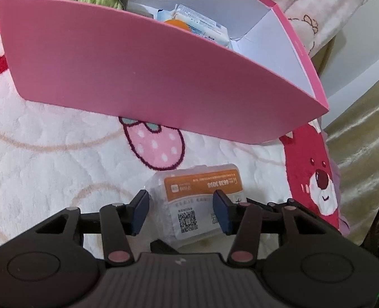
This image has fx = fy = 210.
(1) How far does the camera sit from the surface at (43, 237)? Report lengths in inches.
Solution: 2.4 in
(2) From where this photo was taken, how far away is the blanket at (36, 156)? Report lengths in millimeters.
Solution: 130 mm
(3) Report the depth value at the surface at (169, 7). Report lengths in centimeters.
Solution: 25.6 cm
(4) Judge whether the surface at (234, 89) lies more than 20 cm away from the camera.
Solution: No
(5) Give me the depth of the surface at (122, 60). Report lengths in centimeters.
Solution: 11.4 cm
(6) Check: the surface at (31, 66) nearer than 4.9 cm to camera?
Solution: No
